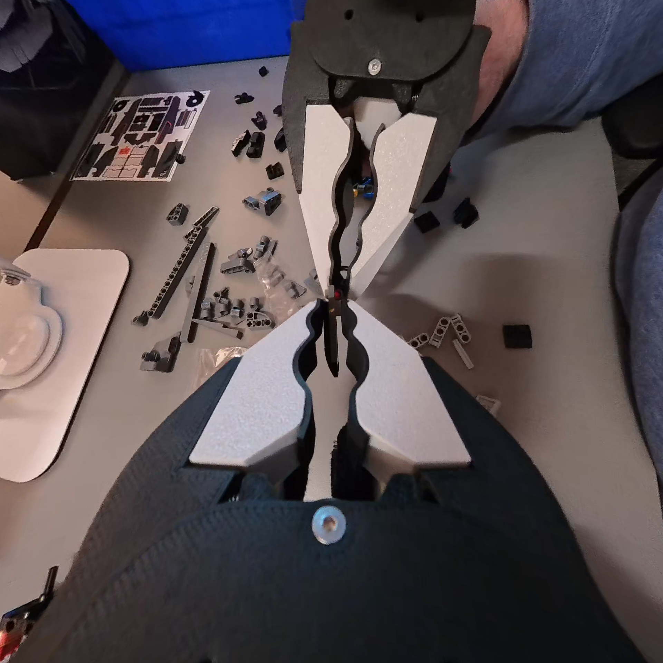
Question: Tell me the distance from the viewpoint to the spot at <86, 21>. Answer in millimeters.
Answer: 356 mm

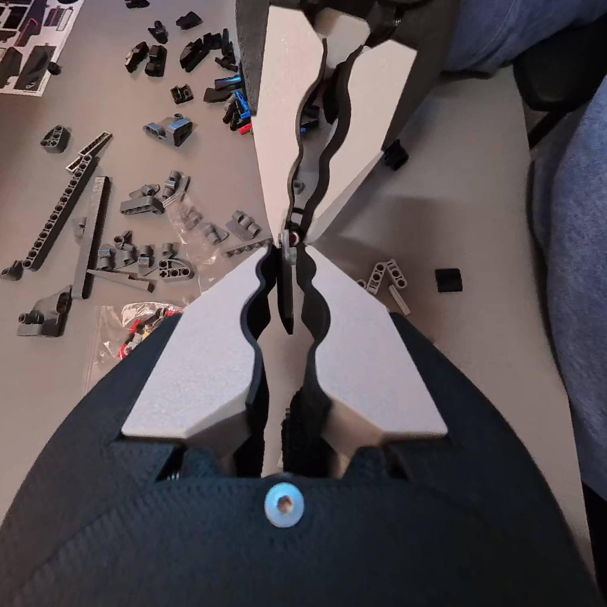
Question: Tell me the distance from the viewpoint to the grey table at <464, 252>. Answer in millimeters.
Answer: 245 mm

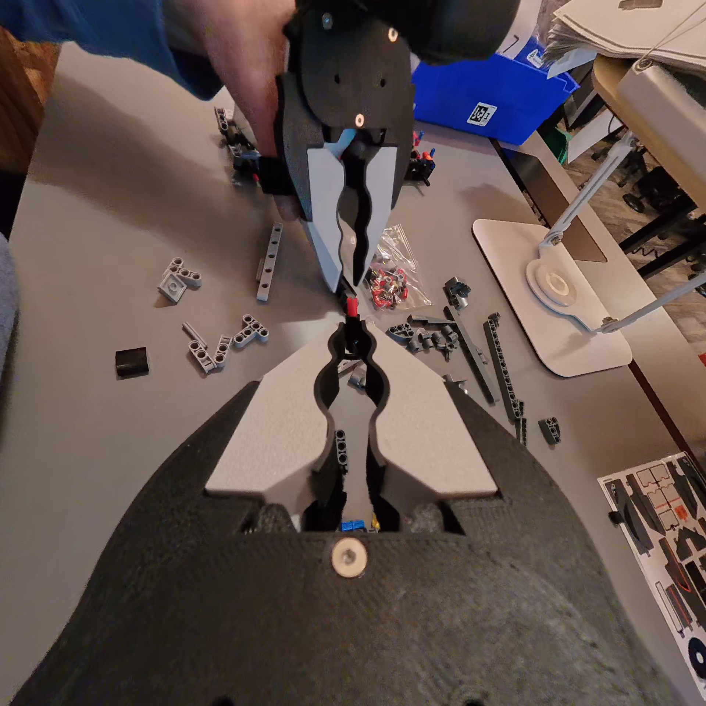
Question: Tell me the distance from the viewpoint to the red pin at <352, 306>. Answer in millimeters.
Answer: 141 mm

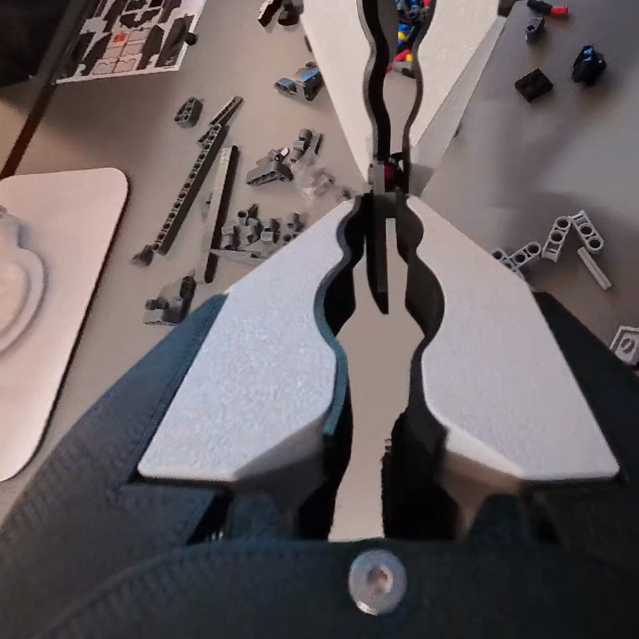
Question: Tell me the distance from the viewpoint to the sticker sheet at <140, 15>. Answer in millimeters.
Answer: 444 mm

